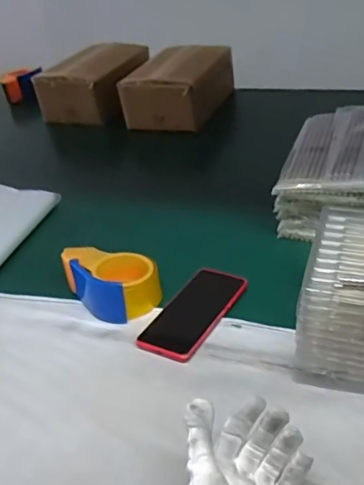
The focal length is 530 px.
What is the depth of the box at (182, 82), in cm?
117.7
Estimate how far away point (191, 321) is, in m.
0.681
